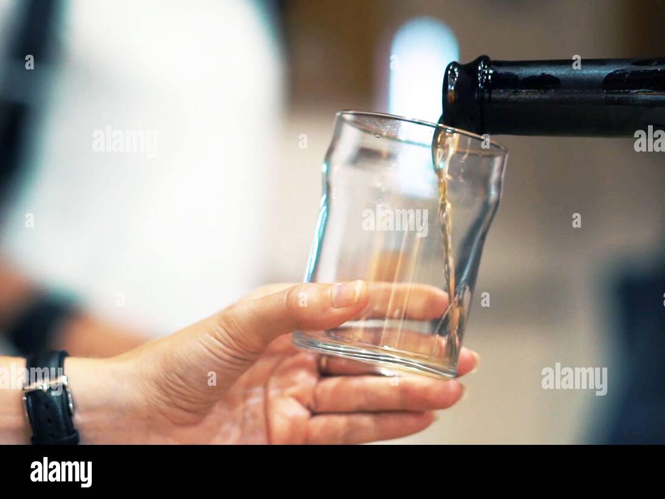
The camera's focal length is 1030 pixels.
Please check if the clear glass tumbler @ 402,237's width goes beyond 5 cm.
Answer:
Yes
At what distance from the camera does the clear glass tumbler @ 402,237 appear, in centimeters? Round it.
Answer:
Roughly 39 cm from the viewpoint.
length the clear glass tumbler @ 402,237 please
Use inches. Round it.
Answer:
Probably 4 in.
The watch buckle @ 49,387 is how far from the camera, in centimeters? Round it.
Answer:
About 47 cm from the camera.
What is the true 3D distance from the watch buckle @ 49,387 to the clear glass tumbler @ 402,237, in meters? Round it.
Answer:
That's roughly 0.19 m.
